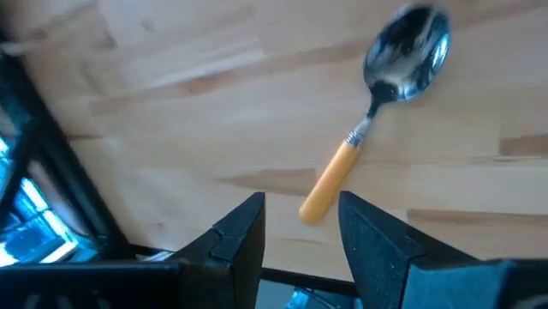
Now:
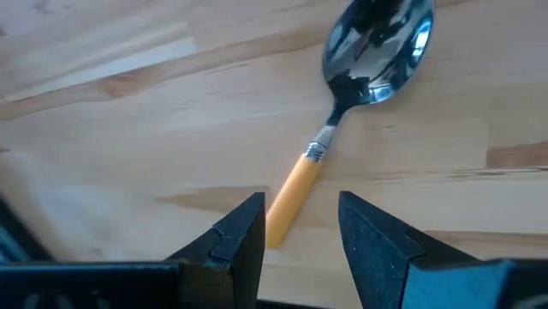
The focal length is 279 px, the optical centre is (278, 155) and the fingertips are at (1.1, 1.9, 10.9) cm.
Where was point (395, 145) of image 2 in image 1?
[420, 134]
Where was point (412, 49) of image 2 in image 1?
[433, 59]
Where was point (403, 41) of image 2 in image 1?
[426, 53]
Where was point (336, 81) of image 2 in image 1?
[374, 83]
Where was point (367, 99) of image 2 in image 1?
[398, 97]
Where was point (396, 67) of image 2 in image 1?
[421, 73]
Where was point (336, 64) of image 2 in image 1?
[374, 70]
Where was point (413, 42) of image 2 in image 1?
[433, 54]
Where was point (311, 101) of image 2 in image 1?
[353, 99]
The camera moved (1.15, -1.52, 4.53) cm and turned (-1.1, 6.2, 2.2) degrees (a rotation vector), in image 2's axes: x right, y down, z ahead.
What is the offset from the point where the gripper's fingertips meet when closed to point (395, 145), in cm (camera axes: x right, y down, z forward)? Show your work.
In image 1: (420, 134)
Lens distortion: small
Corrected for the turn = (420, 134) rotated by (1.1, -6.2, -2.2) degrees = (383, 125)
Shift in y = 125 - 145 = -20 px
Pixels from centre = 125 - 155 = -30 px
Depth = (focal length · move down - pixels from centre · move ahead) / shift = (279 · (-1.52) - (-30) · 4.53) / (-20) = (-424.08 - (-135.9)) / (-20) = -288.18 / (-20) = 14.4 cm
Right of the camera = (x - centre x) · depth / focal length = (395 - 278) · 14.4 / 279 = 6.0 cm
Down from the camera = (y - centre y) · depth / focal length = (145 - 155) · 14.4 / 279 = -0.5 cm
Offset = (right, down, depth) - fingertips = (6.0, -0.5, 14.4) - (1.1, 1.9, 10.9) = (4.9, -2.4, 3.5) cm
Between the fingers? no
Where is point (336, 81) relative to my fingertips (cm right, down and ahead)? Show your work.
In image 1: (374, 83)
Lens distortion: small
Corrected for the turn = (374, 83) rotated by (1.1, -6.2, -2.2) degrees = (339, 77)
Shift in y = 77 - 81 = -4 px, too small to triangulate
Depth ≈ 13.9 cm
Right of the camera = (x - centre x) · depth / focal length = (336 - 278) · 13.9 / 279 = 2.9 cm
Down from the camera = (y - centre y) · depth / focal length = (81 - 155) · 13.9 / 279 = -3.7 cm
Offset = (right, down, depth) - fingertips = (2.9, -3.7, 13.9) - (1.1, 1.9, 10.9) = (1.8, -5.6, 3.0) cm
Between the fingers? no
